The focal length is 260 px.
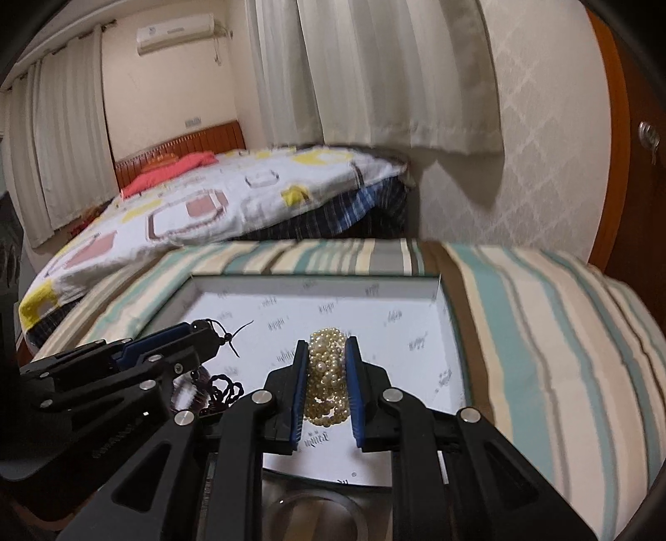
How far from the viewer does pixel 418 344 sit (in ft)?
0.757

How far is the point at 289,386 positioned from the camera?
86 millimetres

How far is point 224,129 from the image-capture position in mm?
2163

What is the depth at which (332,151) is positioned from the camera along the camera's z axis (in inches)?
39.32

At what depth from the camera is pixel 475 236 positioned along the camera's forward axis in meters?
0.763

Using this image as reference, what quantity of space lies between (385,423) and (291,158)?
3.601 ft

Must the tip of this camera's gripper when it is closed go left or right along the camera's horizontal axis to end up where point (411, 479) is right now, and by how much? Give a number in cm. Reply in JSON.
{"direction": "right", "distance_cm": 1.9}

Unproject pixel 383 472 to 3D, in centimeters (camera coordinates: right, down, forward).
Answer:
(4.0, 13.0, 14.0)

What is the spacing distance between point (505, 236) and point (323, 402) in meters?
0.823

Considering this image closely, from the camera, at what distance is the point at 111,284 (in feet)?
1.434

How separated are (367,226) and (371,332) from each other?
65.7 centimetres

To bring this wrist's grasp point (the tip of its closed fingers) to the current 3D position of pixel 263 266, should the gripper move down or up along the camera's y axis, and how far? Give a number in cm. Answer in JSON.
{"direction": "up", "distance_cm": 6.4}

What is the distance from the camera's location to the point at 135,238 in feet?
1.882

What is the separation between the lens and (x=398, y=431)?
0.066 m

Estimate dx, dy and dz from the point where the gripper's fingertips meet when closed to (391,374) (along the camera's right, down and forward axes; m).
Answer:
(0.057, 0.042, 0.080)

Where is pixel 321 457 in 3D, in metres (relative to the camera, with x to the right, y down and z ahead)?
(-0.003, 0.125, 0.156)

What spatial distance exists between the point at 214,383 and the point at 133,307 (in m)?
0.253

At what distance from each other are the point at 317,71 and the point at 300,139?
0.398 metres

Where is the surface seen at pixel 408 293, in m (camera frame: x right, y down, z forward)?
(0.095, 0.010, 0.283)

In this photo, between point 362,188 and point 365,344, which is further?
point 362,188

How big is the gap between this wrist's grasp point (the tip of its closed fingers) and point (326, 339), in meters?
0.010

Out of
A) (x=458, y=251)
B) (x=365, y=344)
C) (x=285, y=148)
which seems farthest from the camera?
(x=285, y=148)

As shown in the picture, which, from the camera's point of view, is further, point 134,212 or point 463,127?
point 134,212

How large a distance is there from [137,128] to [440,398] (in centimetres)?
296.6

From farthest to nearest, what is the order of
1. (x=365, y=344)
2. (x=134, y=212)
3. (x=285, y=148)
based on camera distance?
(x=285, y=148) → (x=134, y=212) → (x=365, y=344)

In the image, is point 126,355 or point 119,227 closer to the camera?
point 126,355

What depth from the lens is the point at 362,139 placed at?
34.00 inches
